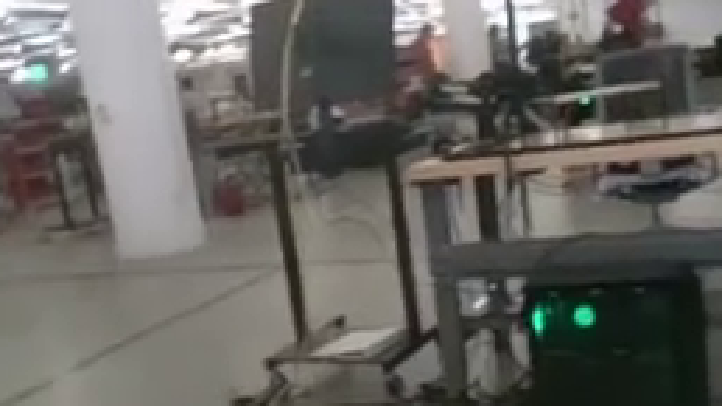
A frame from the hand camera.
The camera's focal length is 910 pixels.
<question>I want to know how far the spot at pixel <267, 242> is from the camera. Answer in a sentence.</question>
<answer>It's roughly 19 feet from the lens.</answer>
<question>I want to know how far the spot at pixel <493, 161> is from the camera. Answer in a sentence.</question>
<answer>It's roughly 9 feet from the lens.</answer>
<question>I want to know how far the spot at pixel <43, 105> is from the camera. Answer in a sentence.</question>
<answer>It's roughly 18 feet from the lens.</answer>
